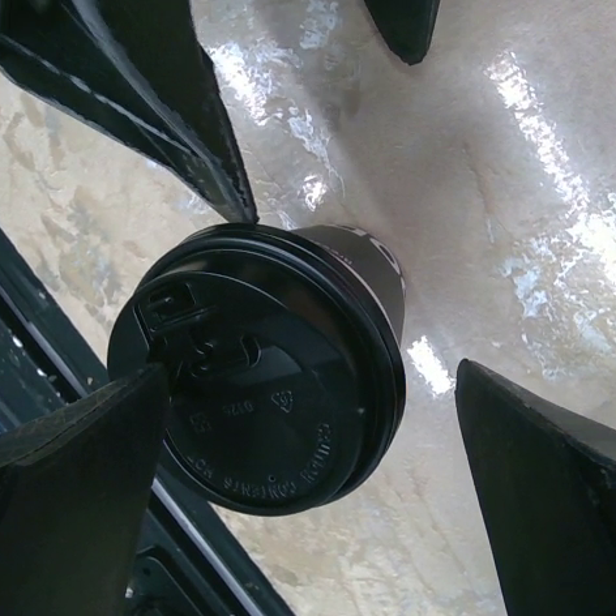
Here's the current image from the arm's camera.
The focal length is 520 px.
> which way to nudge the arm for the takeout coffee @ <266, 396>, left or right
left
